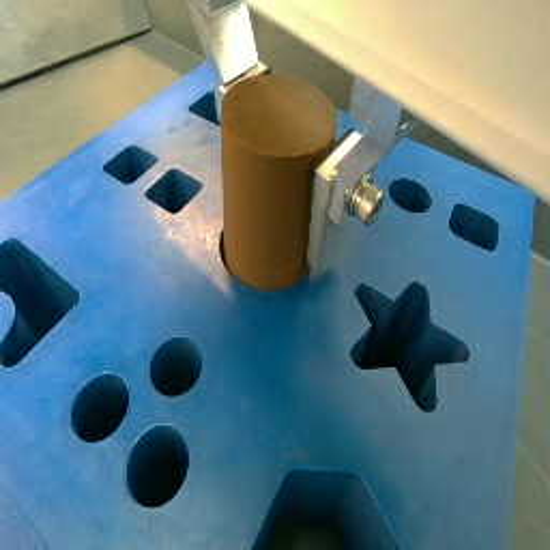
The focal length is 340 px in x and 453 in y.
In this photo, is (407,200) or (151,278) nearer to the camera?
(151,278)

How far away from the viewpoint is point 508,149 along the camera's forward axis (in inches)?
2.52

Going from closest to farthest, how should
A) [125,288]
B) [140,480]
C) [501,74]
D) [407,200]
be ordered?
1. [501,74]
2. [140,480]
3. [125,288]
4. [407,200]

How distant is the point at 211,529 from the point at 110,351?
2.40 inches

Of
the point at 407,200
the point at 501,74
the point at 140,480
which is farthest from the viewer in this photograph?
the point at 407,200

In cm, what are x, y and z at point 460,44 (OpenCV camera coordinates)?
(3.7, -3.3, 6.3)

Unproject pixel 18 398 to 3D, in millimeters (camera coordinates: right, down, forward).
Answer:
(-85, 31, 112)

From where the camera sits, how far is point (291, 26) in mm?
90

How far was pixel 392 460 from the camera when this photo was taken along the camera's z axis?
10.7 cm

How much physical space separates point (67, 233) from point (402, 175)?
176 millimetres

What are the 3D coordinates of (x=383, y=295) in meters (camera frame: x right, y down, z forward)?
(0.049, 0.007, 0.143)

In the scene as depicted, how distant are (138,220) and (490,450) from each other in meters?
0.159

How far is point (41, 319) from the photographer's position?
0.586 feet

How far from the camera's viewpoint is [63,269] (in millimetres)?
143

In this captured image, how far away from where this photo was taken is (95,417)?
122 millimetres

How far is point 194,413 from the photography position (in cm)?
11.2

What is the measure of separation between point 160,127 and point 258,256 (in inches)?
4.66

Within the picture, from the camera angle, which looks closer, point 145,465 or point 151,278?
point 145,465

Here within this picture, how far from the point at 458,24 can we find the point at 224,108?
0.230 ft

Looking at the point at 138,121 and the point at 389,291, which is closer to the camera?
the point at 389,291

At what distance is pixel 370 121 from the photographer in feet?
0.335

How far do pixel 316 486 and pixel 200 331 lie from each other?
0.059m

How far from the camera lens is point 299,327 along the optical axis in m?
0.132
